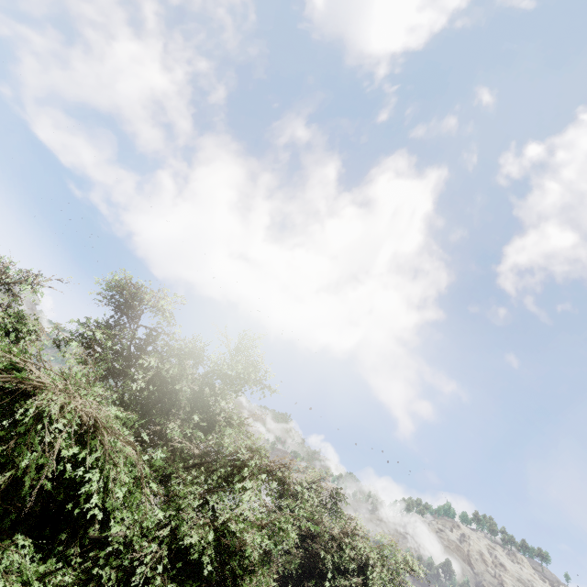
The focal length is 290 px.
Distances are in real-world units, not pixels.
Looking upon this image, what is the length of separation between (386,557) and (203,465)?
698 centimetres

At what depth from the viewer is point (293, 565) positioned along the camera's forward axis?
26.2 ft

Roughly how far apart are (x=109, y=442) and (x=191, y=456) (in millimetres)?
3086

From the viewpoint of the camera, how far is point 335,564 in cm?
852

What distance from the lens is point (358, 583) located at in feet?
26.2

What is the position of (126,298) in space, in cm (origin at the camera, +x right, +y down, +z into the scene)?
(-285, 9, 499)

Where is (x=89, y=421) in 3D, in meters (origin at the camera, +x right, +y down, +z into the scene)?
(-1.77, 1.11, 2.54)

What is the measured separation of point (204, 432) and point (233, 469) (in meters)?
1.74

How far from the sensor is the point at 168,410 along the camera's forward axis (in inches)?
210

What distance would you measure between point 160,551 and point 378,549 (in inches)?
328

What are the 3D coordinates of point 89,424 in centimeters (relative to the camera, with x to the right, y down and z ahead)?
(-175, 112, 252)

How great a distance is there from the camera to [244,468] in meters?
4.45

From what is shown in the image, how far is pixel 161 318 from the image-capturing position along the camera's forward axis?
186 inches

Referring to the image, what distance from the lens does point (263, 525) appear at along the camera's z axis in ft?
14.4

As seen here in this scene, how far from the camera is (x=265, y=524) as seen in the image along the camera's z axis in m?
4.06

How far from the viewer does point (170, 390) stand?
5.04m
